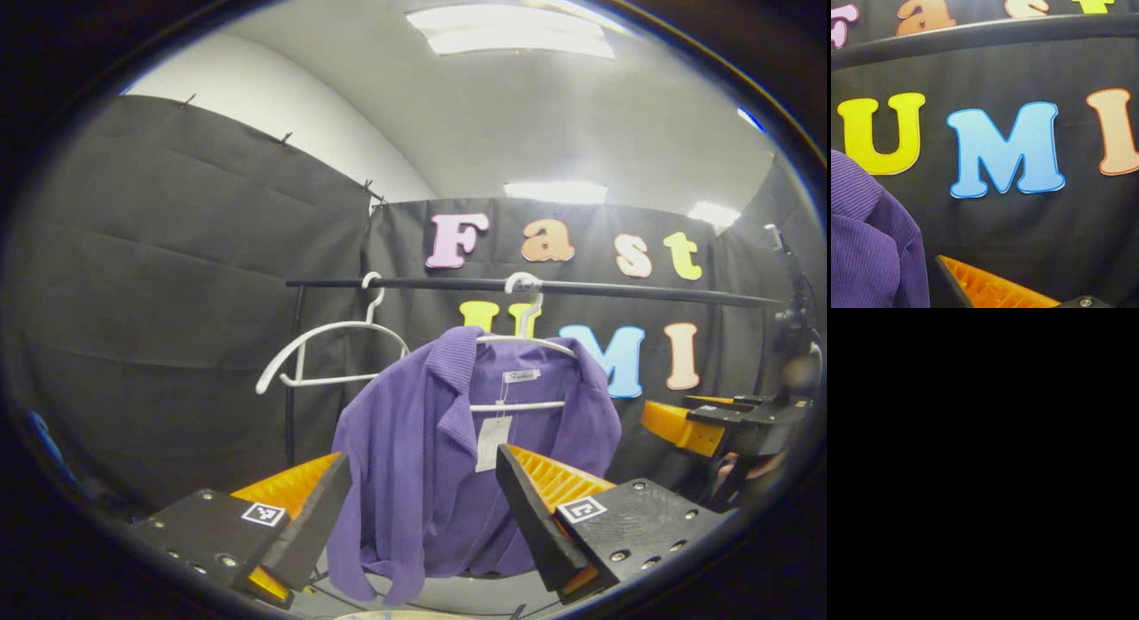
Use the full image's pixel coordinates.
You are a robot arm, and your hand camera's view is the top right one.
Operator: More than 10 cm between the camera and the purple jacket at (860, 267)? Yes or no?
Robot: yes
Operator: camera-to-spot at pixel (965, 193) minus camera-to-spot at pixel (987, 303)? Round it.
Robot: Approximately 76 cm.
Operator: Give me the direct distance from the black rail at (967, 36) to the purple jacket at (860, 267). Round it.
Robot: ~22 cm
